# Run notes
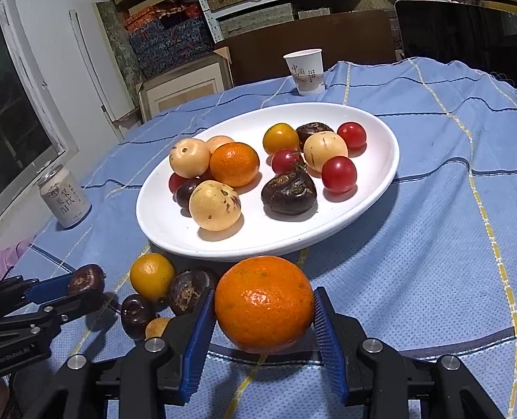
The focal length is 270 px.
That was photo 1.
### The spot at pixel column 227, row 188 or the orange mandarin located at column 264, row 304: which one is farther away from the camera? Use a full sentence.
Measured from the camera, the farther of the spot at pixel column 227, row 188 and the orange mandarin located at column 264, row 304 is the spot at pixel column 227, row 188.

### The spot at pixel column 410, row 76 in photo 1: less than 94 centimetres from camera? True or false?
true

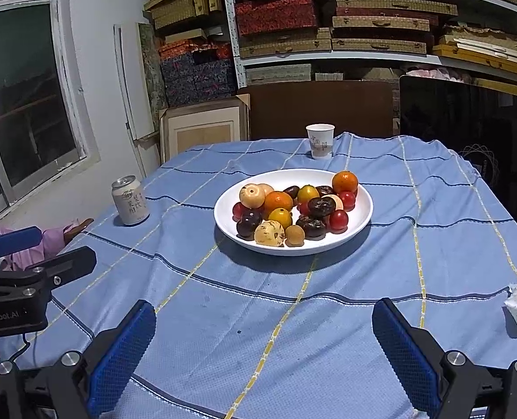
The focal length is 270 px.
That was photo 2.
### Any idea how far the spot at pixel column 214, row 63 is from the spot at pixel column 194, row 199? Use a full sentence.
Between the spot at pixel column 214, row 63 and the spot at pixel column 194, row 199, the distance is 137.9 centimetres.

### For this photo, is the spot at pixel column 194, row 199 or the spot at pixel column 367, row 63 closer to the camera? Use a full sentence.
Checking the spot at pixel column 194, row 199 against the spot at pixel column 367, row 63, the one with less depth is the spot at pixel column 194, row 199.

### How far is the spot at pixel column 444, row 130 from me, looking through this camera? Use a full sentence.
Looking through the camera, the spot at pixel column 444, row 130 is about 115.0 centimetres away.

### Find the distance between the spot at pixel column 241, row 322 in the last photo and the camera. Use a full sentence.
The depth of the spot at pixel column 241, row 322 in the last photo is 28.5 centimetres.

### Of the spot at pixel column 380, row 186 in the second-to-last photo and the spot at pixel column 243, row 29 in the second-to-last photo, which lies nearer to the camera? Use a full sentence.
Comparing the spot at pixel column 380, row 186 in the second-to-last photo and the spot at pixel column 243, row 29 in the second-to-last photo, the smaller distance from the camera belongs to the spot at pixel column 380, row 186 in the second-to-last photo.

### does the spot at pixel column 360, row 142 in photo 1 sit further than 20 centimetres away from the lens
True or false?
true

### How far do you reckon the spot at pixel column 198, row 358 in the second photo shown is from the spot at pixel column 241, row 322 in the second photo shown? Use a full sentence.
Taking depth into account, the spot at pixel column 198, row 358 in the second photo shown and the spot at pixel column 241, row 322 in the second photo shown are 6.5 centimetres apart.

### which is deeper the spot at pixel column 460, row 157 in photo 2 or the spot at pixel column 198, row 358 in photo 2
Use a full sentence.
Between the spot at pixel column 460, row 157 in photo 2 and the spot at pixel column 198, row 358 in photo 2, the more distant from the lens is the spot at pixel column 460, row 157 in photo 2.

